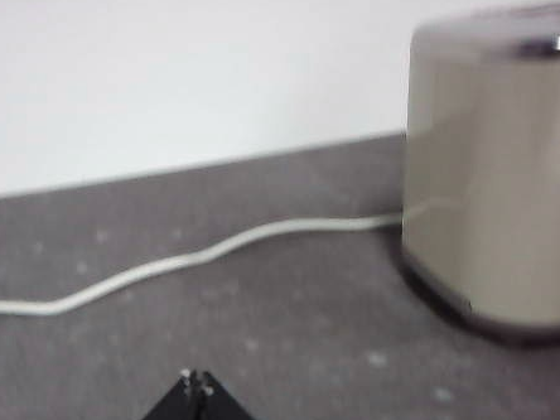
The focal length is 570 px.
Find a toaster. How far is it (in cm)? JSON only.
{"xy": [505, 162], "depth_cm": 29.8}
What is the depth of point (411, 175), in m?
0.39
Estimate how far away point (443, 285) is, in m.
0.37
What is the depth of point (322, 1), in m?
0.70
